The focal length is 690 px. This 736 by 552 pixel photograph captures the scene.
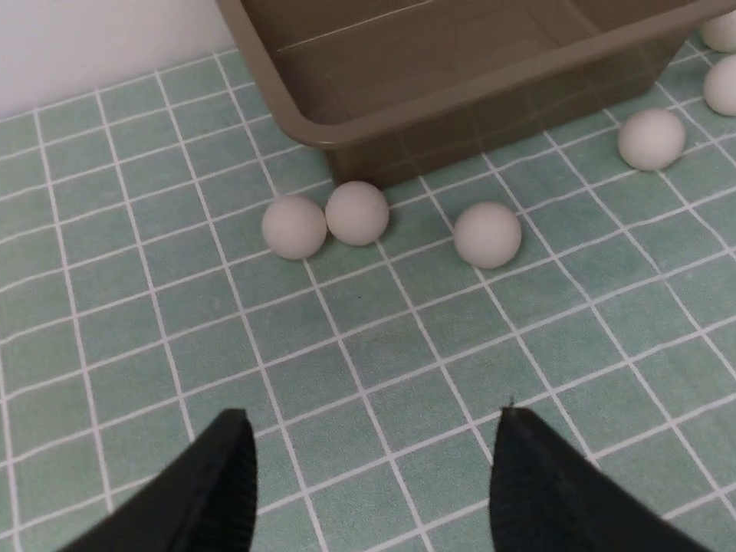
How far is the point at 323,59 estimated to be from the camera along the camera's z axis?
1.785 feet

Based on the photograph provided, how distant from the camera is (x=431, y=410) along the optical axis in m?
0.377

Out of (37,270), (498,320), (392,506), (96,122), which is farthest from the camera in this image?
(96,122)

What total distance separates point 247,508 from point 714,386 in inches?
13.39

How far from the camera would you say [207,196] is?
1.557 ft

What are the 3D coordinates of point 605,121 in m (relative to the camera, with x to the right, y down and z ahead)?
(0.167, -0.109, 0.494)

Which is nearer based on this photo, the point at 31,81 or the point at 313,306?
the point at 313,306

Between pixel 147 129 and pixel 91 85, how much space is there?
0.245ft

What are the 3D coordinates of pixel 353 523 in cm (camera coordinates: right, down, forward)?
(-0.7, 12.4, 34.6)

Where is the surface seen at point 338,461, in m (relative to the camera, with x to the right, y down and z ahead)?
(-0.016, 0.098, 0.364)

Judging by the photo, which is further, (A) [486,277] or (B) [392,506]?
(A) [486,277]

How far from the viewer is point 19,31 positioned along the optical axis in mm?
493

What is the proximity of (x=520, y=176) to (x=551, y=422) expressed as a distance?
0.175 m

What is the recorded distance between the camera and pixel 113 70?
0.544 meters

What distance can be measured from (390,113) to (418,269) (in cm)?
10.1

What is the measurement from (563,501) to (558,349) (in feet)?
1.055

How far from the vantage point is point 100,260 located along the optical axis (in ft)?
1.471

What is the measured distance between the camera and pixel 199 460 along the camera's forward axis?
3.73 inches

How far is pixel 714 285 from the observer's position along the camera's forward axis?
1.353ft

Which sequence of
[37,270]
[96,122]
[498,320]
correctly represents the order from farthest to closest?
[96,122]
[37,270]
[498,320]

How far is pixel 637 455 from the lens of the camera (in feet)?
1.175

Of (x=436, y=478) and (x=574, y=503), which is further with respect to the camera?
(x=436, y=478)
